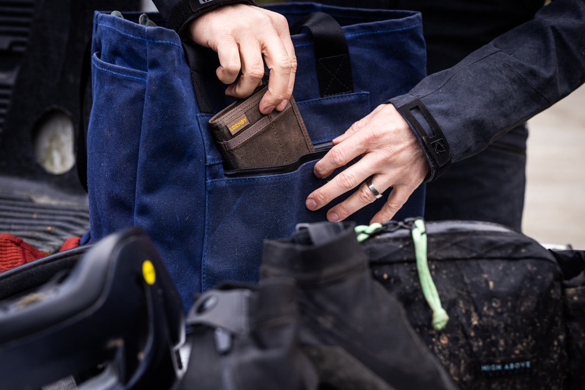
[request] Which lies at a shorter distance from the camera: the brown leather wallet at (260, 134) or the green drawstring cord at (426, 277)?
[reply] green drawstring cord
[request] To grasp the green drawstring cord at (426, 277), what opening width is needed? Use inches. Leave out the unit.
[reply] 0.4
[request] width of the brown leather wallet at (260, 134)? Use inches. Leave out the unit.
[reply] 3.6
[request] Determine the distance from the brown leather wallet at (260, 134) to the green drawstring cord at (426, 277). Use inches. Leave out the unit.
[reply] 10.6
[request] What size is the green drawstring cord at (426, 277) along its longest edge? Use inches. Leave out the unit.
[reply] 4.0
